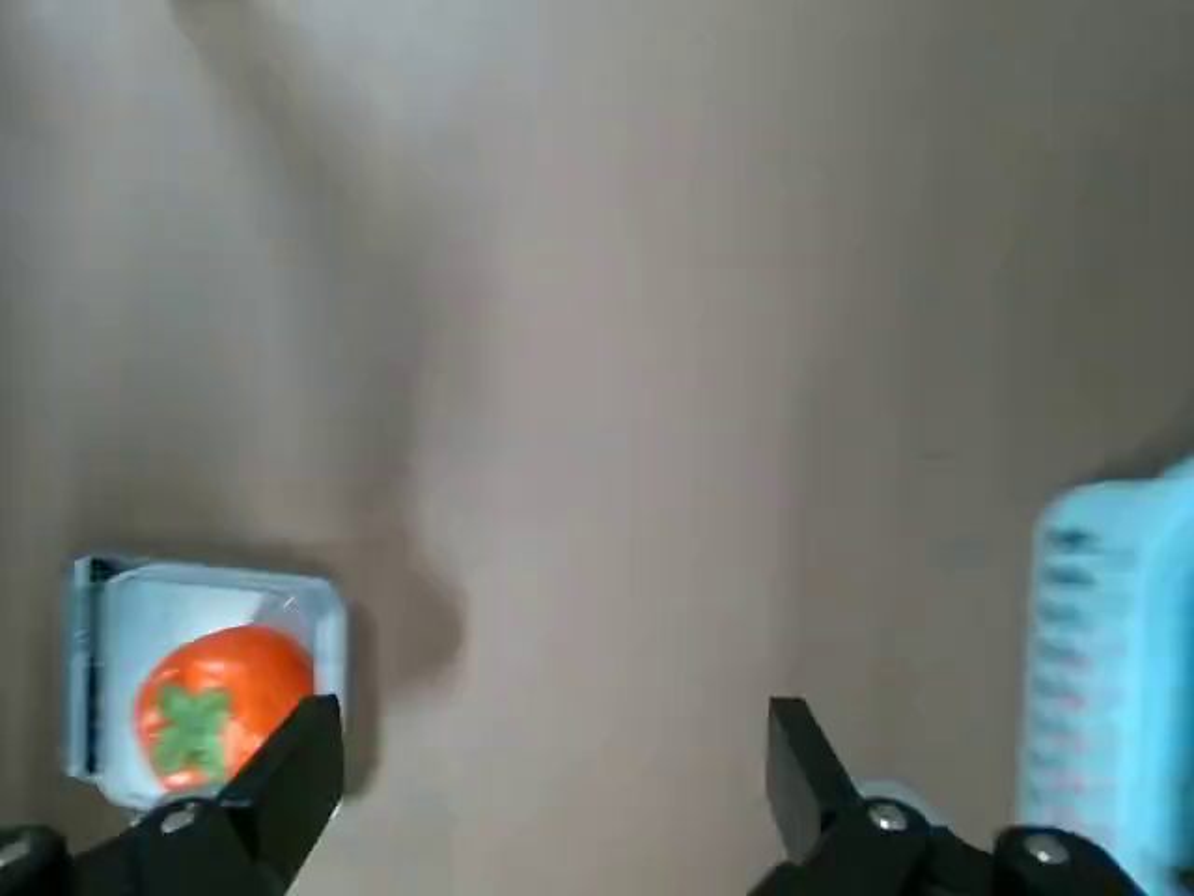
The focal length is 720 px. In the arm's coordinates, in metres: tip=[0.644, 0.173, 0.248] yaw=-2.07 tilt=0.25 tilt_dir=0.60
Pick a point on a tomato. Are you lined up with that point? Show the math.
Tomato: pixel (230, 686)
Where the gripper would land: (686, 551)
Gap right in the image ≈ -0.207 m
Gap up in the image ≈ -0.056 m
Image right, in the arm's axes = (cos(yaw), sin(yaw)) = (cos(-2.07), sin(-2.07)) = (-0.479, -0.878)
Image up, in the arm's axes = (-sin(yaw), cos(yaw)) = (0.878, -0.479)
Move = gap right × image right + gap up × image up = -0.207 × (-0.479, -0.878) + (-0.056) × (0.878, -0.479) = (0.050, 0.209) m
Goal = tip + move = (0.644, 0.173) + (0.050, 0.209) = (0.694, 0.382) m
Length of the move = √(0.050² + 0.209²) = 0.215 m
Lined up (within 0.02 m)? 0.215 ≥ 0.02, so no
